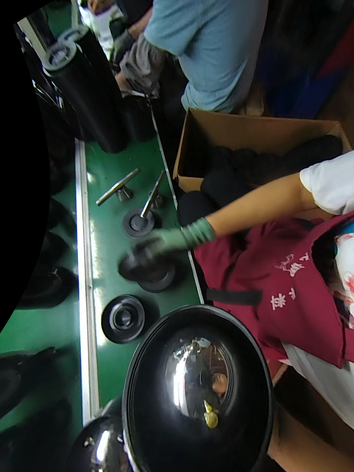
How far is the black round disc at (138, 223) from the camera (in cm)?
59.1
